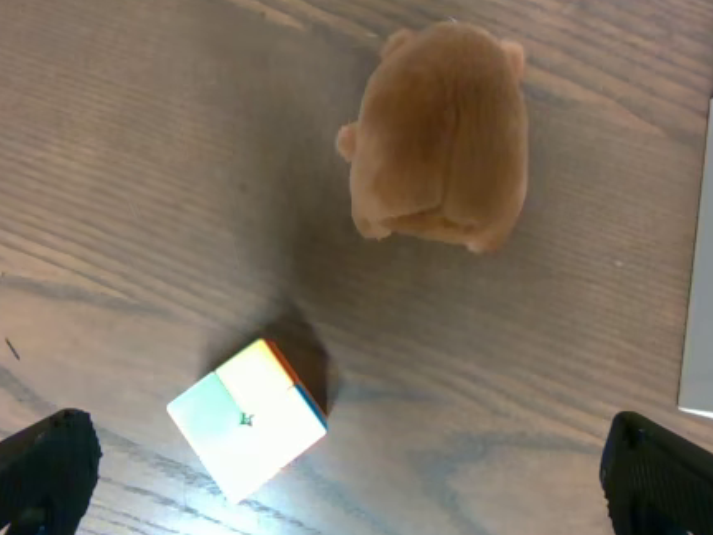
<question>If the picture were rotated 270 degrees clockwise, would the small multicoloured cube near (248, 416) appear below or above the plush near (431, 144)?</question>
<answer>below</answer>
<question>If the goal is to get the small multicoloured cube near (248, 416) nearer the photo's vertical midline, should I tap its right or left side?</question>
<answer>left</answer>
